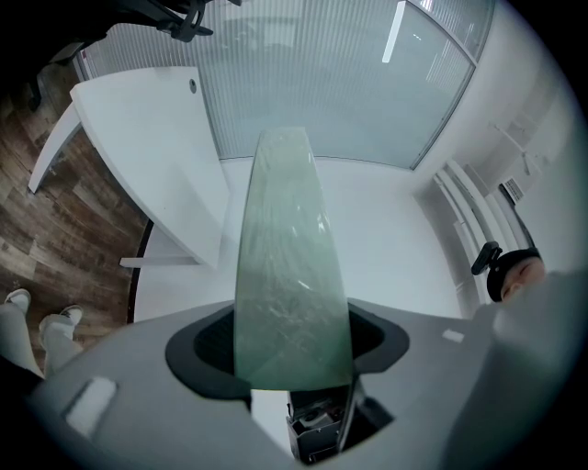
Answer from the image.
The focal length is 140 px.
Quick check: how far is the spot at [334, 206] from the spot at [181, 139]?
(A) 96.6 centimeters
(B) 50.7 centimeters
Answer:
A
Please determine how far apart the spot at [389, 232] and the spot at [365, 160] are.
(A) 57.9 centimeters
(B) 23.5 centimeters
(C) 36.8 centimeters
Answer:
A
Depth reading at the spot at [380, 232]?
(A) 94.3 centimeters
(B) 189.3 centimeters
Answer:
A
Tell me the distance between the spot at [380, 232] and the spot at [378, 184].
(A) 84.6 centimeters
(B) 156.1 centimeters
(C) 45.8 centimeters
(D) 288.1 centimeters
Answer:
C
